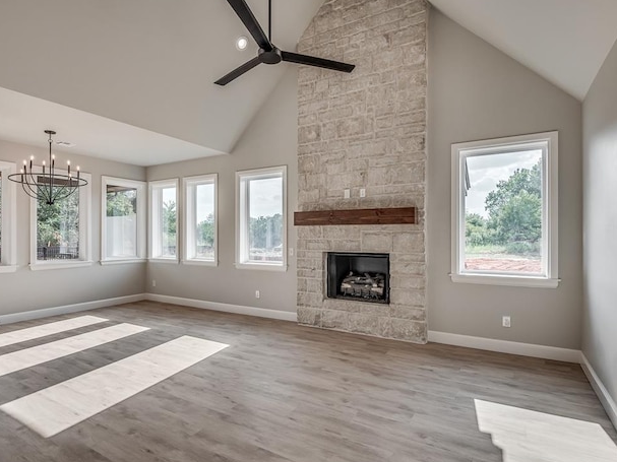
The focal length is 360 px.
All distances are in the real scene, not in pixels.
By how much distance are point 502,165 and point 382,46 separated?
2.10 m

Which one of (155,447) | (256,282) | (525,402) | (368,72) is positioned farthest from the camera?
(256,282)

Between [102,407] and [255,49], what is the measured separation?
4.29m

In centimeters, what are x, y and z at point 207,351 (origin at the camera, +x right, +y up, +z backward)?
(-112, -135, -403)

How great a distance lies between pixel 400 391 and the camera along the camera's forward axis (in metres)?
3.02

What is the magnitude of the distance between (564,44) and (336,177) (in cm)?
276

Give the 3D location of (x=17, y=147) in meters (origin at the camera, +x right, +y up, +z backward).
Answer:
(-4.38, 1.26, -5.44)

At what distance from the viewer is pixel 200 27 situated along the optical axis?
13.6ft

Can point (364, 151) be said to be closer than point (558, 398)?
No

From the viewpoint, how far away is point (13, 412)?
2.69m

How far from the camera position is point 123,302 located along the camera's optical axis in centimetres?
682

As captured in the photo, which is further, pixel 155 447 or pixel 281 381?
pixel 281 381

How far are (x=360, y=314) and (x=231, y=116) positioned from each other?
3.48 m

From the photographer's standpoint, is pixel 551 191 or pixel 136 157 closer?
pixel 551 191

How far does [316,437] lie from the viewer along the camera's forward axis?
2.36 meters

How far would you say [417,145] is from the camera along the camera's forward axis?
4314 mm

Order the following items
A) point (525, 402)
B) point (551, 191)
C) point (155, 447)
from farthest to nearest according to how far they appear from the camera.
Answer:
point (551, 191) > point (525, 402) > point (155, 447)

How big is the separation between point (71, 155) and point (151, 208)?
164 cm

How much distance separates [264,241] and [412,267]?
2469 mm

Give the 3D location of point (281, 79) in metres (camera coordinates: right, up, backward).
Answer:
(-0.42, 2.32, -5.49)

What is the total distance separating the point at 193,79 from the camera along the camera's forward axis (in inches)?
180

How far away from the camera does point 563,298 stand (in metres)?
3.66

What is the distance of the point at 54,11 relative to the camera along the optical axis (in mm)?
3160
